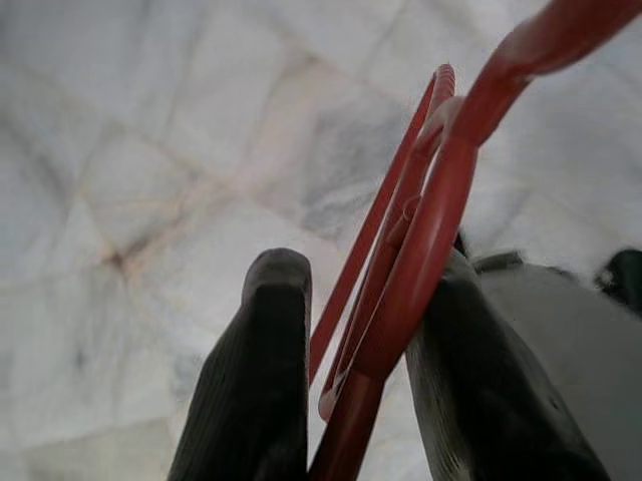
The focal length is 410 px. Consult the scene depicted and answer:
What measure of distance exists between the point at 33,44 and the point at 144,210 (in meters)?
0.47

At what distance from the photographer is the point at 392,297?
0.07 meters

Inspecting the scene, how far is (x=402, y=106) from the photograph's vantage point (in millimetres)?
624

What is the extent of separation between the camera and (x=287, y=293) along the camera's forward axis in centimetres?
7.0

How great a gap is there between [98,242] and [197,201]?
21.3 cm

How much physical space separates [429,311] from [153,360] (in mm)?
785

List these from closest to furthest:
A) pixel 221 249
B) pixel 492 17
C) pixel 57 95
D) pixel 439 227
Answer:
pixel 439 227 < pixel 492 17 < pixel 221 249 < pixel 57 95

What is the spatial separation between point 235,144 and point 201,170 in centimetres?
7.4

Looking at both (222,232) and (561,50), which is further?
(222,232)

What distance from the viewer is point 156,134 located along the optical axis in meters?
0.70

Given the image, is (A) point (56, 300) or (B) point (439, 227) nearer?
(B) point (439, 227)

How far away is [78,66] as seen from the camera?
793 millimetres

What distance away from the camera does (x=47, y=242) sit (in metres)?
0.78

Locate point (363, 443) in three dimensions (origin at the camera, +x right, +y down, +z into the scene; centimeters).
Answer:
(0.6, 3.4, 6.8)

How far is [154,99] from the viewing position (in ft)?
2.30

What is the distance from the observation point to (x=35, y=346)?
80.3 cm

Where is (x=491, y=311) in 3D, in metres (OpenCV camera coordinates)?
(0.027, 0.011, 0.067)

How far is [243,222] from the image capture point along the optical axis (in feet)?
2.25

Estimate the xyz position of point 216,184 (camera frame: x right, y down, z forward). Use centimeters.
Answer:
(-18.2, -9.4, 68.4)

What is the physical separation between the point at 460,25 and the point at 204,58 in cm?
40.5

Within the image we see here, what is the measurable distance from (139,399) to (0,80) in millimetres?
719

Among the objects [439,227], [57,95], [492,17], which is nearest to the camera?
[439,227]

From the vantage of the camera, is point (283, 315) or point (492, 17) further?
point (492, 17)
